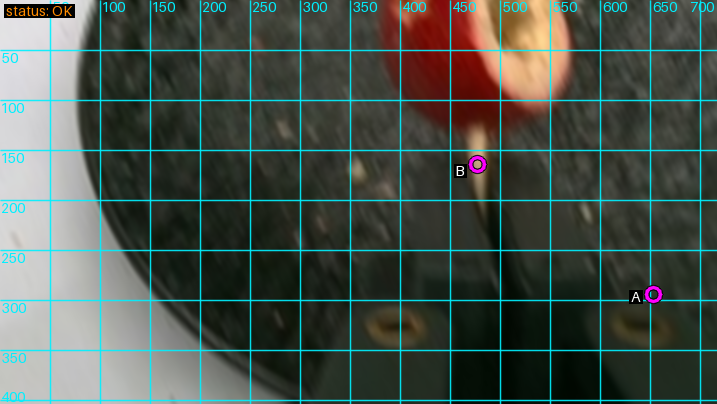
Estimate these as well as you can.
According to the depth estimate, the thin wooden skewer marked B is 0.10 m from the camera.
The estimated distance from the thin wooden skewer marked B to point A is 0.09 m.
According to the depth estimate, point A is 0.17 m from the camera.
